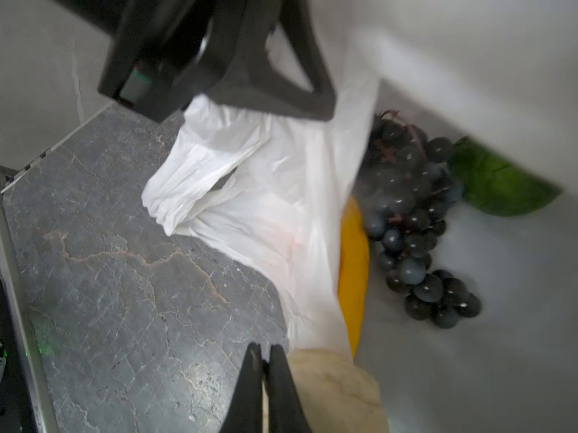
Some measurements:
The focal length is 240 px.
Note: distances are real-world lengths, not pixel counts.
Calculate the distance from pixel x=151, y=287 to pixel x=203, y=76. 23.2 centimeters.
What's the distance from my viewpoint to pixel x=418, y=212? 19.3 centimeters.
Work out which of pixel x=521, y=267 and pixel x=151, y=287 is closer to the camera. Pixel x=521, y=267.
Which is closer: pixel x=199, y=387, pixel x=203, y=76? Pixel x=203, y=76.
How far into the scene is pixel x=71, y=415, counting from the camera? 20.8 centimeters.
